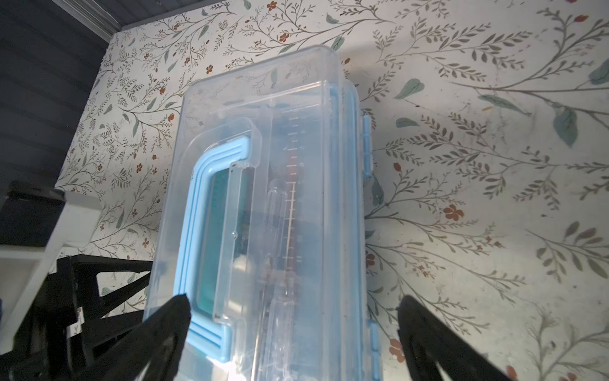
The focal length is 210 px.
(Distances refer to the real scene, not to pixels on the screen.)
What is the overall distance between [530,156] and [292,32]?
1.048 ft

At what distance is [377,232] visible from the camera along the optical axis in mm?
220

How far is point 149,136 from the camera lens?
0.405m

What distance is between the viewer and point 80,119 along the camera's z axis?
0.525 metres

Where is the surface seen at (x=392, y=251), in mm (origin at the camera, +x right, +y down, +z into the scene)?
(98, 61, 211)

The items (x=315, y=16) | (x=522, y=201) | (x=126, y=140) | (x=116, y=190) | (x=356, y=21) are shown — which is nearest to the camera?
(x=522, y=201)

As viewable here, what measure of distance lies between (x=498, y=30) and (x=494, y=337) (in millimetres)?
274

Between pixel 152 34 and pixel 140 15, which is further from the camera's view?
pixel 140 15

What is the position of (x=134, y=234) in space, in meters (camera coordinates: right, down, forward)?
(-0.266, 0.076, 0.358)

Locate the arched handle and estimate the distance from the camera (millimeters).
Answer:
[197, 211], 156 millimeters

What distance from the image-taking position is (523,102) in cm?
19.9

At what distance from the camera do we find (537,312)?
0.165 metres

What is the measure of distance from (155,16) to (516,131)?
0.741 m

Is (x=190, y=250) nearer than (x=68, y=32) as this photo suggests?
Yes

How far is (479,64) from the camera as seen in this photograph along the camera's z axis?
0.220 m

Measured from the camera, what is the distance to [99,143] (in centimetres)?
46.7

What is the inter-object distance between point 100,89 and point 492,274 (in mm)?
783

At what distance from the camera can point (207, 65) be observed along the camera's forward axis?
387 millimetres
